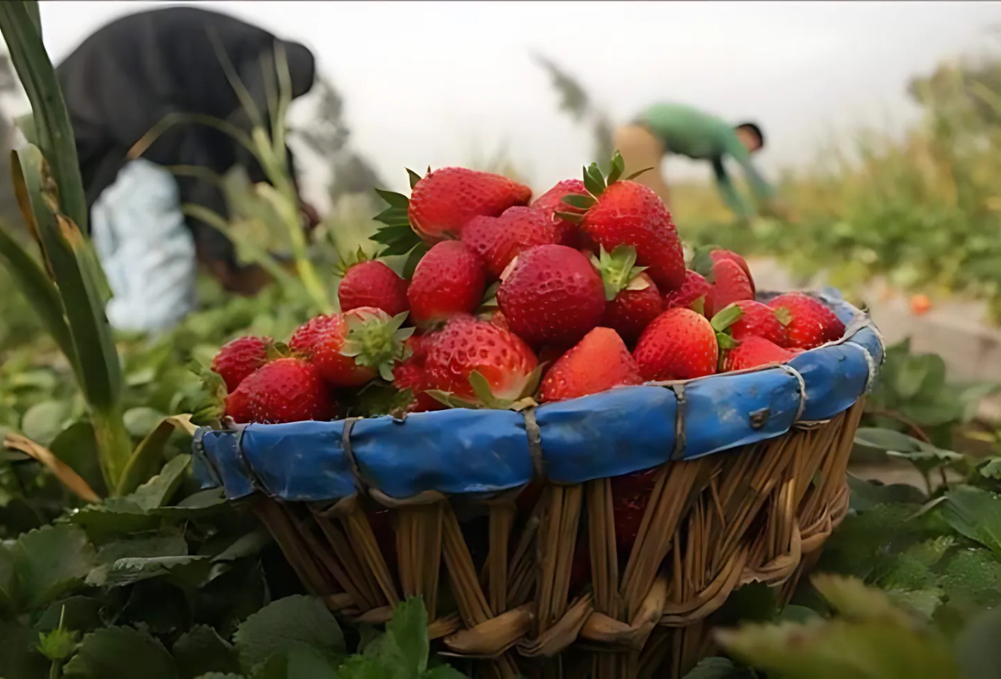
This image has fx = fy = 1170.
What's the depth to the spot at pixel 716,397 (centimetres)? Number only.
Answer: 38.6
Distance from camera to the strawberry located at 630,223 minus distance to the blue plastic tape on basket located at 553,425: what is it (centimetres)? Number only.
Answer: 6.8
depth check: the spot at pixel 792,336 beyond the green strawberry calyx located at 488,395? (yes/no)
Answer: yes
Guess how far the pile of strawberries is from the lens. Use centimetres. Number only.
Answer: 43.3
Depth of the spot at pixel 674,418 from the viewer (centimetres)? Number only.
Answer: 38.1
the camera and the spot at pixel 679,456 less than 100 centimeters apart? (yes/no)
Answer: yes
